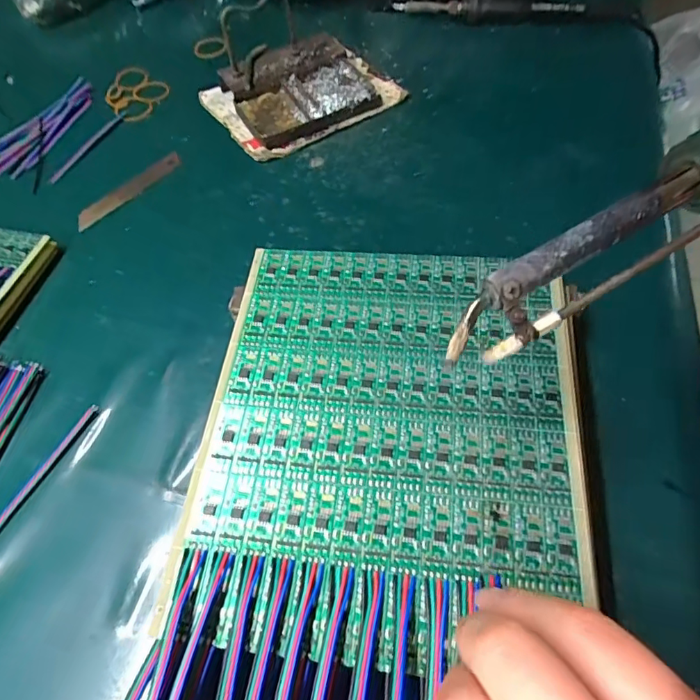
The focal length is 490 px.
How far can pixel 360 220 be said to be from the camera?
35.9cm

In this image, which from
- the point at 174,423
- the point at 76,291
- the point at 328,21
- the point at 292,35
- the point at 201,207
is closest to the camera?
the point at 174,423

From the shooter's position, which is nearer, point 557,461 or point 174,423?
point 557,461

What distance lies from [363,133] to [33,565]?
0.374 meters

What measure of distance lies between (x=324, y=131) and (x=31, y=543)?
13.96 inches

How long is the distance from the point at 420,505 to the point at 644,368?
161 mm

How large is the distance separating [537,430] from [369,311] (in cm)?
9.9

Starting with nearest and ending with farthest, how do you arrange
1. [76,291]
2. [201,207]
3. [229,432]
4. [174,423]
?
[229,432]
[174,423]
[76,291]
[201,207]

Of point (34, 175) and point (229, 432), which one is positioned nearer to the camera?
point (229, 432)

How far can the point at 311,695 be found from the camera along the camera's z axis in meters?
0.174

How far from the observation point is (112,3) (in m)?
0.559

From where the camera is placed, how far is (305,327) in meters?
0.253

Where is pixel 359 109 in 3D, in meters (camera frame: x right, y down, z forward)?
(0.008, -0.204, 0.418)

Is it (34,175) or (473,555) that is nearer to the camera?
(473,555)

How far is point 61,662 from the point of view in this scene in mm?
222

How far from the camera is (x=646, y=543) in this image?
0.235 metres

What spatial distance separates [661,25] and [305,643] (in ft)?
3.768

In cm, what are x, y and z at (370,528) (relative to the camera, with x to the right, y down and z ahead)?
(0.8, 7.3, 20.1)

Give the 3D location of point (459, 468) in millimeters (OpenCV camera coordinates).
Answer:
(47, 51, 211)

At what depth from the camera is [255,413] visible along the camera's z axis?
22.9cm

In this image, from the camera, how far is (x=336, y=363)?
242 mm

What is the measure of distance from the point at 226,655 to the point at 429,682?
7.4 cm

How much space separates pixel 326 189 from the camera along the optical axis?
14.98 inches
